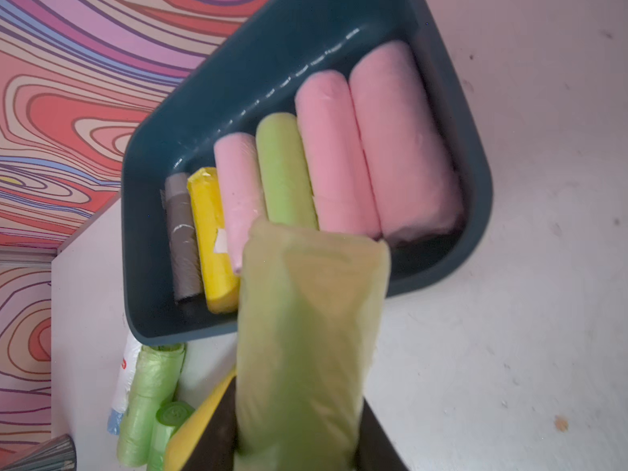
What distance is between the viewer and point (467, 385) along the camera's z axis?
0.656 feet

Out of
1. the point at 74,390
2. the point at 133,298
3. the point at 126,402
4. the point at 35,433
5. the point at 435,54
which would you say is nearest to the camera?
the point at 435,54

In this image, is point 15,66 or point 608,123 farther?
point 15,66

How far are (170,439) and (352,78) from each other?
372 millimetres

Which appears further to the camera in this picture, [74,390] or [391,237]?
[74,390]

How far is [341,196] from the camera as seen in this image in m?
0.215

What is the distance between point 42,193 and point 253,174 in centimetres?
48.5

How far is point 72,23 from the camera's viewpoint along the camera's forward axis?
27.1 centimetres

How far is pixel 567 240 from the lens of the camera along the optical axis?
18.6 cm

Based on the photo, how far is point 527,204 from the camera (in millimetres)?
197

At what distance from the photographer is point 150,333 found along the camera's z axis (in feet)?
0.905

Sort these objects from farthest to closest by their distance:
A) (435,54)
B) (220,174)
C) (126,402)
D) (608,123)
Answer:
1. (126,402)
2. (220,174)
3. (608,123)
4. (435,54)

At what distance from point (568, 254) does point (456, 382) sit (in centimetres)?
10.6

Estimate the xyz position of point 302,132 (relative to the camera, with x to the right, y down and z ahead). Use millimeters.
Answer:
(-11, -84, 238)

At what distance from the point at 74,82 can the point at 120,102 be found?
0.174 ft

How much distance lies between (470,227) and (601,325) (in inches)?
4.21

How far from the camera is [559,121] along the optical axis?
0.195 m

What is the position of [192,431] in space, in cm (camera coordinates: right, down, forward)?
(-12.1, 18.0, 25.4)

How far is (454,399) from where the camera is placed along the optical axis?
202mm

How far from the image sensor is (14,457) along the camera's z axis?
0.395 meters

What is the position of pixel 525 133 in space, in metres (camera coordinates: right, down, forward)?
(0.145, -0.066, 0.203)

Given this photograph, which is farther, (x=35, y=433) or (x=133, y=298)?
(x=35, y=433)

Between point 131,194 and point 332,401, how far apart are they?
1.202 ft
